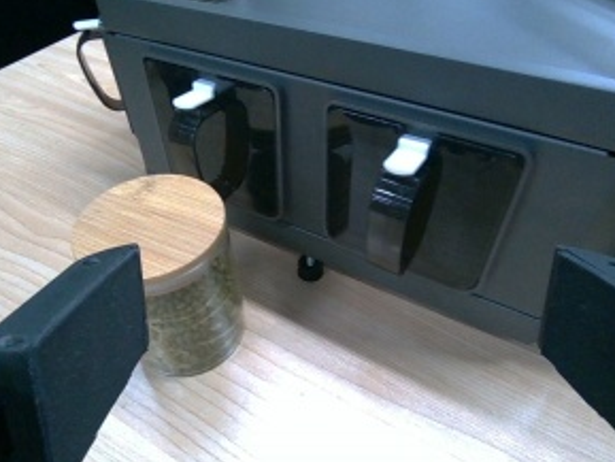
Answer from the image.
Q: What's the range from the camera to the surface at [245, 160]? Roughly is fine.
A: 25 cm
Q: The dark tray stand seen at [490, 113] or the surface at [475, 399]: which one is nearer the camera?
A: the dark tray stand seen at [490, 113]
Q: Please identify which of the surface at [73, 388] and the surface at [428, 354] is nearest the camera.
A: the surface at [73, 388]
Q: I want to know how far the surface at [294, 369] is from the camera. Roughly is fine.
A: 24 cm
Q: Next, the distance between the dark tray stand seen at [490, 113] and the surface at [475, 399]. Roughly is fine.
A: 14 cm
Q: Range to the surface at [441, 86]? Roughly is fine.
A: 17 cm
Q: Could you estimate how far the surface at [409, 424] is from the camera? Roughly is fine.
A: 22 cm
